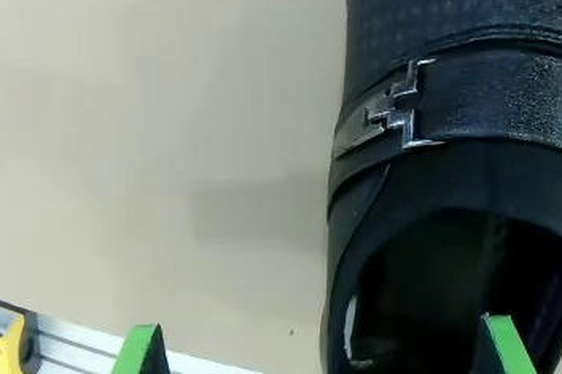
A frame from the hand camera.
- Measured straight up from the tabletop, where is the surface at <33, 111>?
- Approx. 0 centimetres.
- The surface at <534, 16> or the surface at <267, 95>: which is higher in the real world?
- The surface at <534, 16>.
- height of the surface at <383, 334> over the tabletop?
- Approx. 7 centimetres.
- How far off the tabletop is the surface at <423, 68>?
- Approx. 7 centimetres.
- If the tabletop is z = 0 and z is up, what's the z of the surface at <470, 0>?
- Approx. 6 centimetres.
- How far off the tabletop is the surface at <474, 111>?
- Approx. 8 centimetres.
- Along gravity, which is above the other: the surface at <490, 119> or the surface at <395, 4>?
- The surface at <490, 119>.
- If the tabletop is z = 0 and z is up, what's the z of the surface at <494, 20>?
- Approx. 7 centimetres.
